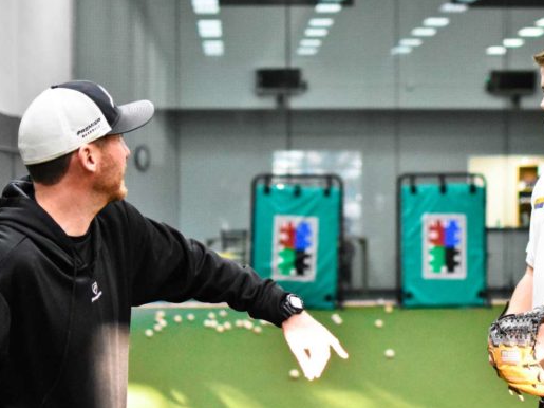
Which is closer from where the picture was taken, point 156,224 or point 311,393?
point 156,224

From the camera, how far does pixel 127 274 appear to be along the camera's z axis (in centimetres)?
252

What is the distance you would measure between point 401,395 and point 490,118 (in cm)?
930

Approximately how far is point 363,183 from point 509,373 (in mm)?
13486

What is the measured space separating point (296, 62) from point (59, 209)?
14110 mm

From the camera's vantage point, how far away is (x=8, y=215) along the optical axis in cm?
220

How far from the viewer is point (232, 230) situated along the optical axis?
635 inches

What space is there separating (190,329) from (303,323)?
32.0 ft

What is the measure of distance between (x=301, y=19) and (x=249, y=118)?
70.0 inches

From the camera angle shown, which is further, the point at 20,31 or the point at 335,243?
the point at 335,243

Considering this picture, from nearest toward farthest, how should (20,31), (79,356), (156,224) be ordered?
1. (79,356)
2. (156,224)
3. (20,31)

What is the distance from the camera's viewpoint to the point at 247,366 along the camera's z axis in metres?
9.27

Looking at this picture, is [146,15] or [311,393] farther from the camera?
[146,15]

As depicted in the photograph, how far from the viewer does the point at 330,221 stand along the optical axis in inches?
574

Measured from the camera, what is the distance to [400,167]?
1612 centimetres

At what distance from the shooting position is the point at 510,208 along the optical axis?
15904 millimetres

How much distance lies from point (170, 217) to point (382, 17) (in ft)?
15.3

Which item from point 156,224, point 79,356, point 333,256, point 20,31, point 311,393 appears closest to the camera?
point 79,356

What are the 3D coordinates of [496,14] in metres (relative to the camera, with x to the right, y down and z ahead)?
(3.65, -3.08, 16.36)

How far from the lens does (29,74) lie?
1286 centimetres

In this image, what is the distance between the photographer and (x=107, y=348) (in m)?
2.32

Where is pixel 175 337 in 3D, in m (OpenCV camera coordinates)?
(-1.08, 1.50, 11.42)

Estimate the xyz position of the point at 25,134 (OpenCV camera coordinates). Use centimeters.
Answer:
(-53, -15, 226)
